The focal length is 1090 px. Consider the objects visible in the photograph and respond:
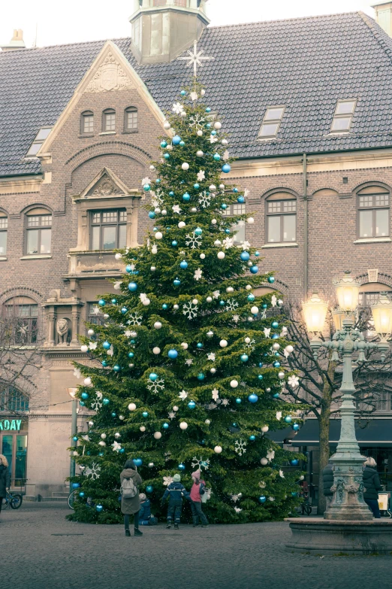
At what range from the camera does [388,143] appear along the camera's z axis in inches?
1507

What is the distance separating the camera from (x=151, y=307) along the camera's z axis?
2697 centimetres

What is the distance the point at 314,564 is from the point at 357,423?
64.6ft

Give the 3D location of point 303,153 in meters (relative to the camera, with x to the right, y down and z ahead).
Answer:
(3.85, -5.05, 39.28)

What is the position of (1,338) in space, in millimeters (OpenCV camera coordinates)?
(-6889, 1572, 38781)

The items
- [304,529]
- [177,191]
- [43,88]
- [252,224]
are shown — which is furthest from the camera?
[43,88]

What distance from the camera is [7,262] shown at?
1684 inches

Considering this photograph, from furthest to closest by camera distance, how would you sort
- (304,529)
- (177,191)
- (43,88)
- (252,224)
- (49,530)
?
1. (43,88)
2. (252,224)
3. (177,191)
4. (49,530)
5. (304,529)

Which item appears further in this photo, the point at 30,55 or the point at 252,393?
the point at 30,55

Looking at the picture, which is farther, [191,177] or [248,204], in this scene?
[248,204]

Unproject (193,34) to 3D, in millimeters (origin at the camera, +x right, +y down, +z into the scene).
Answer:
(-111, -10986, 46344)

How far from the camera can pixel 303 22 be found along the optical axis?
4503cm

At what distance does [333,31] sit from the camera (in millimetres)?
43812

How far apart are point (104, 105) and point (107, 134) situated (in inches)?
43.9

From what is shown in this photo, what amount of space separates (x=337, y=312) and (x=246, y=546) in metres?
4.74

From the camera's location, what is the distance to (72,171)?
42.3 metres

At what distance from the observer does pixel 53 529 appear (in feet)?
79.9

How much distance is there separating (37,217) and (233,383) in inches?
761

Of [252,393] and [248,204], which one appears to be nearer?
[252,393]

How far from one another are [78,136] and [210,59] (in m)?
6.68

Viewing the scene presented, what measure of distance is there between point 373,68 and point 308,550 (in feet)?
86.1

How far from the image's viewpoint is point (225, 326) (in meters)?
27.8

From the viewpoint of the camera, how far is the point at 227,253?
27.7m
